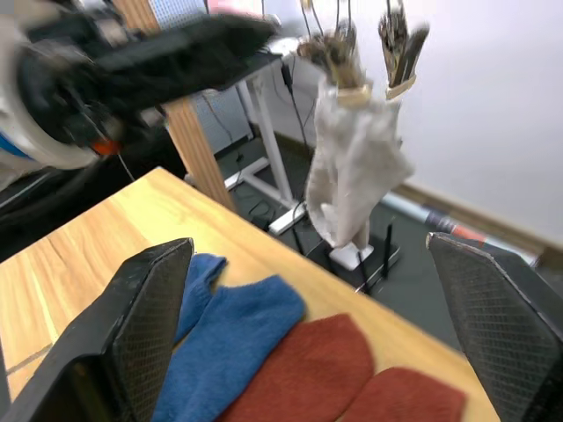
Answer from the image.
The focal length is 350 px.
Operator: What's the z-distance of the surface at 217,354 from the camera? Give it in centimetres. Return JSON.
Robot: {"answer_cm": 28.7}
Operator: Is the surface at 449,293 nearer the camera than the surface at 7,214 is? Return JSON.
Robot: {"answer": true}
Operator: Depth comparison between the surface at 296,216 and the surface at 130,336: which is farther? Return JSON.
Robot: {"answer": "surface at 296,216"}
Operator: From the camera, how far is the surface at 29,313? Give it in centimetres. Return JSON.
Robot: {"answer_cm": 40.8}
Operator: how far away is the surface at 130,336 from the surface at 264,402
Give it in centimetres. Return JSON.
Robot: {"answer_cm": 22.7}
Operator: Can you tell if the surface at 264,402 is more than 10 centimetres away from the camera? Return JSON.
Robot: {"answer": true}
